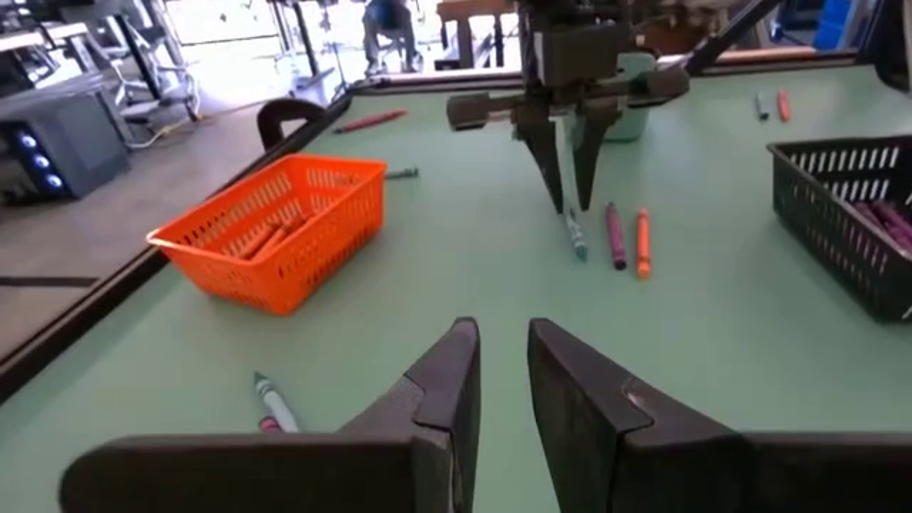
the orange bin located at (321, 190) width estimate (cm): 17.2
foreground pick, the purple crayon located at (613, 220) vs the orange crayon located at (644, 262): orange crayon
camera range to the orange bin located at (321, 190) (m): 0.448
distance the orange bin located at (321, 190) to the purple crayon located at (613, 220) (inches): 10.8
